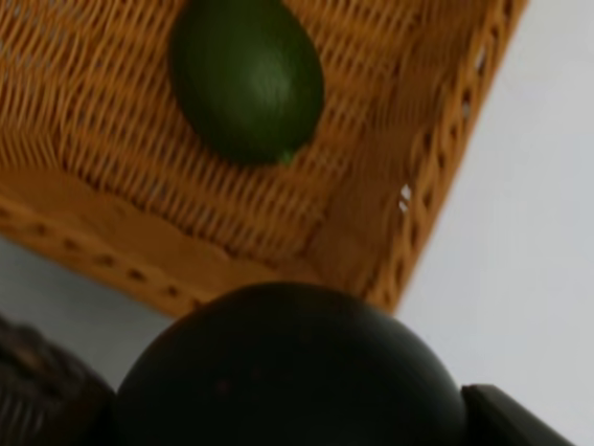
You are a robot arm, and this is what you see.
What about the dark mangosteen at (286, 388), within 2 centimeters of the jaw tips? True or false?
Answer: false
